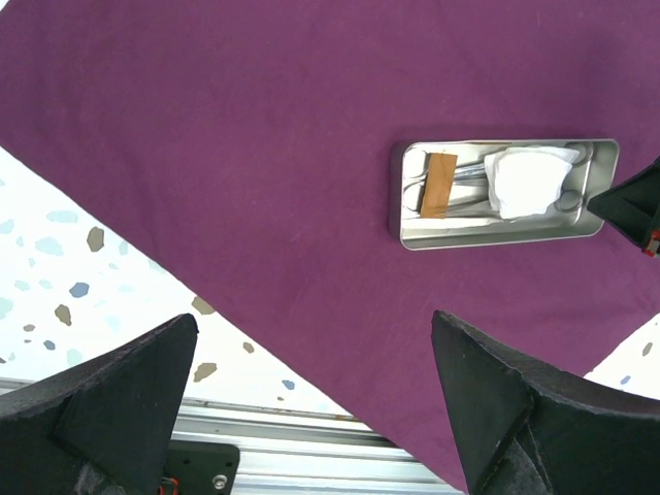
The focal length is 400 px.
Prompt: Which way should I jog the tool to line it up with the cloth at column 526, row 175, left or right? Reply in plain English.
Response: Measured against the claw, the cloth at column 526, row 175 lies right.

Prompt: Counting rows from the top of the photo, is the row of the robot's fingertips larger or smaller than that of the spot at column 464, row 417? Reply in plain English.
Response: The row number is smaller for the robot's fingertips.

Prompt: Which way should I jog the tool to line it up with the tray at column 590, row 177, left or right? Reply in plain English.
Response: Measured against the claw, the tray at column 590, row 177 lies right.

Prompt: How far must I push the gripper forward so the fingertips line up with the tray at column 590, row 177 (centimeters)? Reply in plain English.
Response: Along the tool axis, the tray at column 590, row 177 sits beyond the tool tip by 21.6 centimeters.

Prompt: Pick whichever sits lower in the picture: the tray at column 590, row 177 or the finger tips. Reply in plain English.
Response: The finger tips are lower in the picture.

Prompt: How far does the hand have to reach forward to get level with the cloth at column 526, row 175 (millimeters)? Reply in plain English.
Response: The remaining forward travel before the fingers are even with the cloth at column 526, row 175 is 194 millimeters.

